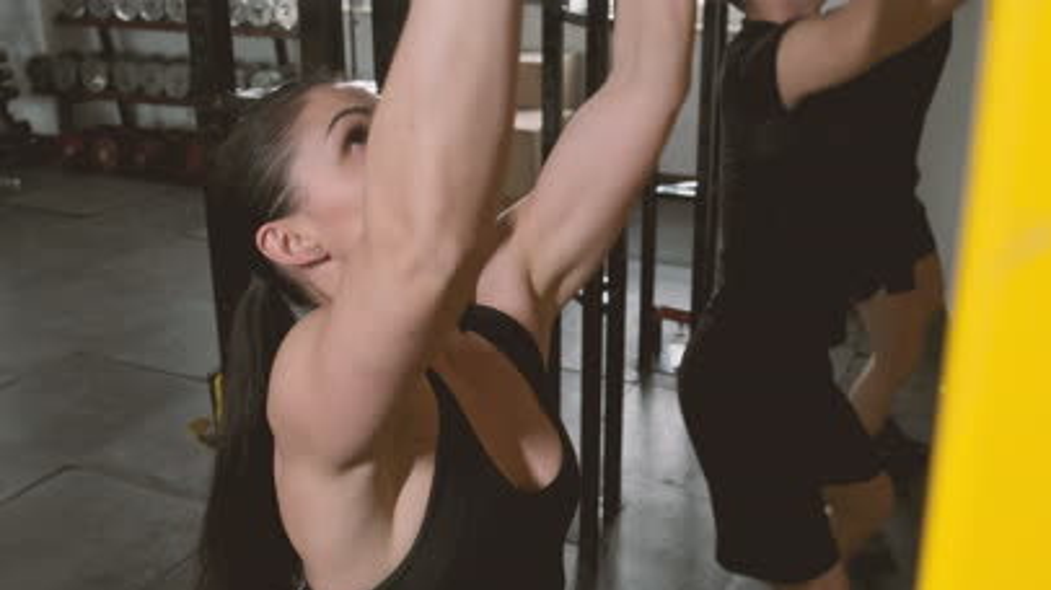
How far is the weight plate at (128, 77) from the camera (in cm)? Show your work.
Endpoints: (126, 60), (126, 94)
Real size ≈ 21.6 cm
Size in pixels = 94 - 60 = 34 px
Focal length ≈ 1080 px
Distance = focal length · real size / size in pixels = 1080 · 21.6 / 34 = 686.1 cm
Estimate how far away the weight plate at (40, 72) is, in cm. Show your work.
Endpoints: (40, 54), (40, 93)
Real size ≈ 25.5 cm
Size in pixels = 93 - 54 = 39 px
Distance = focal length · real size / size in pixels = 1080 · 25.5 / 39 = 706.2 cm
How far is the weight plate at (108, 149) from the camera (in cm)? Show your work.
Endpoints: (106, 131), (106, 171)
Real size ≈ 24.9 cm
Size in pixels = 171 - 131 = 40 px
Distance = focal length · real size / size in pixels = 1080 · 24.9 / 40 = 672.3 cm
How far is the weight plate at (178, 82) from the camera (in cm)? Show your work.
Endpoints: (177, 64), (177, 99)
Real size ≈ 22.4 cm
Size in pixels = 99 - 64 = 35 px
Distance = focal length · real size / size in pixels = 1080 · 22.4 / 35 = 691.2 cm
